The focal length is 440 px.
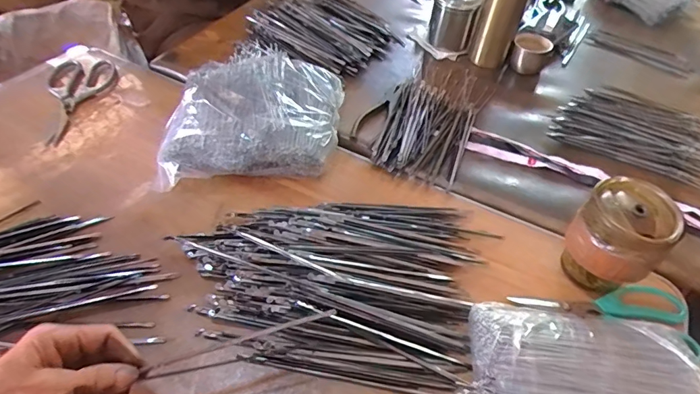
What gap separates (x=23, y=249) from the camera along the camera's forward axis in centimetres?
46.4

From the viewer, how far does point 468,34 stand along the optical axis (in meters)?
0.770

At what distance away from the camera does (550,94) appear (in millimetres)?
746

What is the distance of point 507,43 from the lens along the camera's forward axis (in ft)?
2.454

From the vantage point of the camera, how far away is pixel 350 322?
426 mm

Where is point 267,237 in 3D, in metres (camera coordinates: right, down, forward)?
(-0.088, 0.043, 0.468)

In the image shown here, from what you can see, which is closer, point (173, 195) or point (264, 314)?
point (264, 314)

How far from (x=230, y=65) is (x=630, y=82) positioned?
687mm

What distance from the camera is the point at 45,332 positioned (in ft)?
1.034

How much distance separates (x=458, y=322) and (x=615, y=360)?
13.9cm

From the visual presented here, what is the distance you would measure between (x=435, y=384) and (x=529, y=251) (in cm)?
20.2

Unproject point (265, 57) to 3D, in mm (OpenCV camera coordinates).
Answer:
(-123, -204, 642)

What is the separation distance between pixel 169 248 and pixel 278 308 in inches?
5.76

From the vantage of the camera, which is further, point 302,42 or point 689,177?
point 302,42

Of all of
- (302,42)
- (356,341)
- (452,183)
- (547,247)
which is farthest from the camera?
(302,42)

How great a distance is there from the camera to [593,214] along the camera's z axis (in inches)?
17.04

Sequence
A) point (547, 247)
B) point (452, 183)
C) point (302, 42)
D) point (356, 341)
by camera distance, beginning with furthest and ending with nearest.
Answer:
point (302, 42)
point (452, 183)
point (547, 247)
point (356, 341)

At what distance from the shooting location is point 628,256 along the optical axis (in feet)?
1.359

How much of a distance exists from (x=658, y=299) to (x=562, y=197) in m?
0.156

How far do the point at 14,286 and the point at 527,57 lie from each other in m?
0.783

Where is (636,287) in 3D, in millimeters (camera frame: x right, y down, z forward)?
(317, 100, 481)

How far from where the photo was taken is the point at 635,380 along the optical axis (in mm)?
358

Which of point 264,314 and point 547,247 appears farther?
point 547,247
